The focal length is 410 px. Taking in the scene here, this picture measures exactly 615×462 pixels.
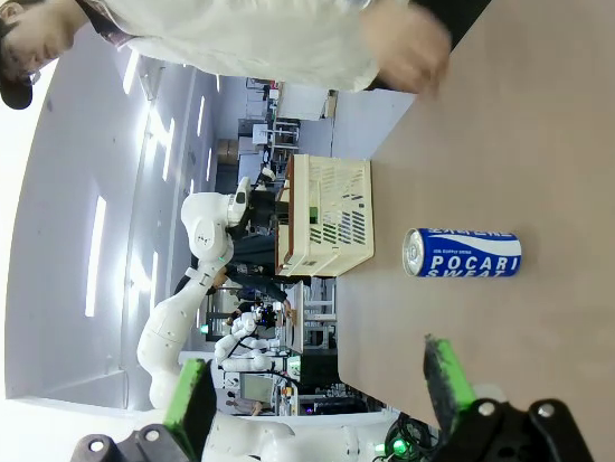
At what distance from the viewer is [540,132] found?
15.46 inches

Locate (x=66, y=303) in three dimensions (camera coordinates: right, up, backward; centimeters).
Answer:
(-171.3, -49.9, -245.7)

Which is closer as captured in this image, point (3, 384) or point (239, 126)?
point (3, 384)

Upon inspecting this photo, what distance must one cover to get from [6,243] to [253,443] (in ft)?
6.018

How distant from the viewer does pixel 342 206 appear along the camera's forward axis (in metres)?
0.965

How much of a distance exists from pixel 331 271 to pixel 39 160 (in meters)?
2.048

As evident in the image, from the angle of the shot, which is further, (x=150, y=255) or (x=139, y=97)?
(x=150, y=255)

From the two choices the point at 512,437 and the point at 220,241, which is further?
the point at 220,241

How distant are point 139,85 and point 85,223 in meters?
1.613

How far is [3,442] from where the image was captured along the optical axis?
4.365 ft

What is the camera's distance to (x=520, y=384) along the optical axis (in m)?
0.401

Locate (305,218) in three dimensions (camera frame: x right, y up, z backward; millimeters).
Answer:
(-4, 29, -936)

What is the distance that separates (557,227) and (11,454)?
2.186m

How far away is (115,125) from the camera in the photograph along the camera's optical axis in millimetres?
3203

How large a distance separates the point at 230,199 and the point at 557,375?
82.5 centimetres

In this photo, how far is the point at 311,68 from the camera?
0.681 metres

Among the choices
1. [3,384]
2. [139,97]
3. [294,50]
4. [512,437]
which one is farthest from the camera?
[139,97]

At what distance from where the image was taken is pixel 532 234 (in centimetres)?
40.6

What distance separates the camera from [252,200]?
0.993 metres

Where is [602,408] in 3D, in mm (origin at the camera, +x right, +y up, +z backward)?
(271, -163, -272)

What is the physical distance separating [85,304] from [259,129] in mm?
3036

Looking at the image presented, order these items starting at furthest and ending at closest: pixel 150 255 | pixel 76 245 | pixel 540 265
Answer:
pixel 150 255
pixel 76 245
pixel 540 265

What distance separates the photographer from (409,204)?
2.508 feet
